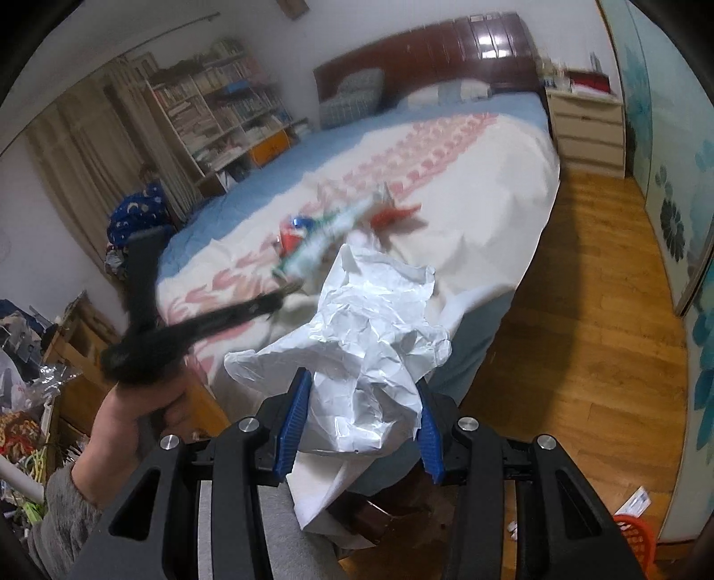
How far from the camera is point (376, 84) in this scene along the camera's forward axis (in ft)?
4.97

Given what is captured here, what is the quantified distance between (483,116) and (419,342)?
1019 millimetres

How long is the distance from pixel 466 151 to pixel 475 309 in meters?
0.55

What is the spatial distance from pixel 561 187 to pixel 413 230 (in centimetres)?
136.2

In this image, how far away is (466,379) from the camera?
0.808 ft

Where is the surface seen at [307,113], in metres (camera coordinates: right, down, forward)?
(-0.503, -1.948, 2.260)

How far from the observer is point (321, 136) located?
163.7 centimetres

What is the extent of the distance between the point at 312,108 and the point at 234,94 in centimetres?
80.9

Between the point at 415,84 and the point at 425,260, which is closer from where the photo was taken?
the point at 425,260

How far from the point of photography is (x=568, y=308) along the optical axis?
68.4 centimetres

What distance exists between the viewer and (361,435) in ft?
0.34

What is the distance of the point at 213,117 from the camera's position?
1.78 m

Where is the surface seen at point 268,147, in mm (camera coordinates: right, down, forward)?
(-783, -1403, 2051)

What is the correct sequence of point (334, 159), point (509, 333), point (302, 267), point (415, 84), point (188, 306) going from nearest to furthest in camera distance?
point (302, 267) < point (188, 306) < point (509, 333) < point (334, 159) < point (415, 84)

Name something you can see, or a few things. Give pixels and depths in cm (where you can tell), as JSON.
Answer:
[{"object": "grey checked pillow", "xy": [353, 98], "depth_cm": 152.6}, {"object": "wooden floor", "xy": [580, 312], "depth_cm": 65.5}, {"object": "blue sheet", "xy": [268, 179]}, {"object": "orange plastic basket", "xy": [634, 536]}, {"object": "crowded white bookshelf", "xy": [214, 107], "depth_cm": 175.4}, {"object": "glossy dark wooden headboard", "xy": [469, 49]}]

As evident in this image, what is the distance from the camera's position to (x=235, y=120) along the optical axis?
77.10 inches

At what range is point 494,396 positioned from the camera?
0.63 metres

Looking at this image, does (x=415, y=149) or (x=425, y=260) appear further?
(x=415, y=149)
